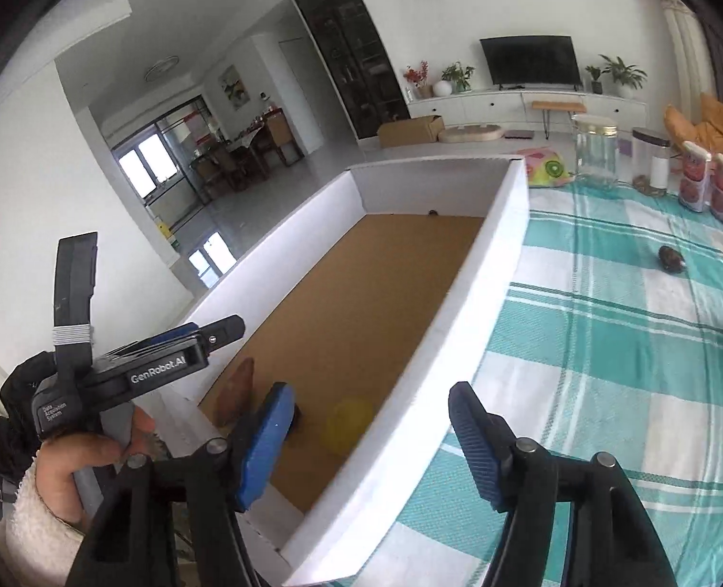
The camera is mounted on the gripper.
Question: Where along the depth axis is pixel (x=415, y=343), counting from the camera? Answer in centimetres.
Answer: 28.9 cm

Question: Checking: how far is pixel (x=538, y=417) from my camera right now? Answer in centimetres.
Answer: 19.2 cm

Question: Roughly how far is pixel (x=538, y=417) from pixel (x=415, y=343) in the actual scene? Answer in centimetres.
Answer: 14.1 cm

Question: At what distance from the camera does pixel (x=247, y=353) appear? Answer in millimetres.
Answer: 372 mm

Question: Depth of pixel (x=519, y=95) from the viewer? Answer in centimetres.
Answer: 187.5 cm

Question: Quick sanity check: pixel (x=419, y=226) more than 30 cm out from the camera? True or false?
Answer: True

